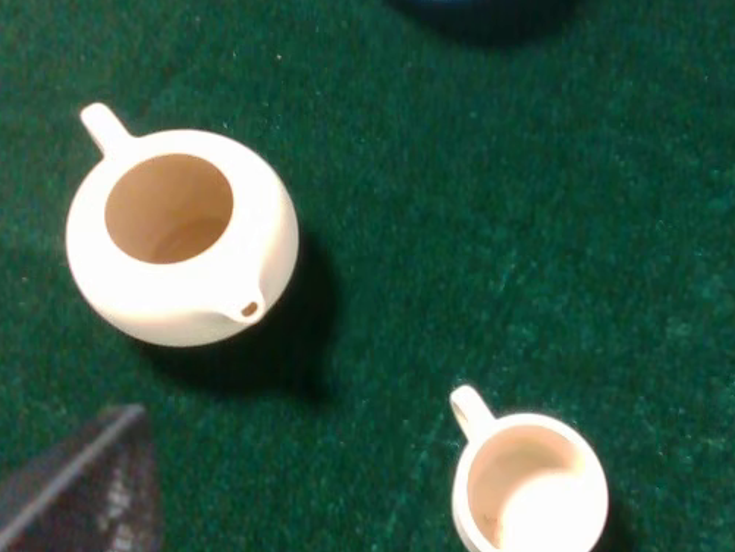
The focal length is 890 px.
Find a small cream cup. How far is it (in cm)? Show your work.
Pixel: (530, 498)
Edge pixels: (453, 482), (606, 480)
Size in pixels = sqrt((606 - 453)**2 + (482 - 480)**2) = 153 px
True size ~ 5.6 cm
Depth = focal length * true size / size in pixels = 890 * 5.6 / 153 = 32.6 cm
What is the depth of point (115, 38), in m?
0.45
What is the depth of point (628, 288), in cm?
40.4
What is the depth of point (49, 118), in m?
0.42
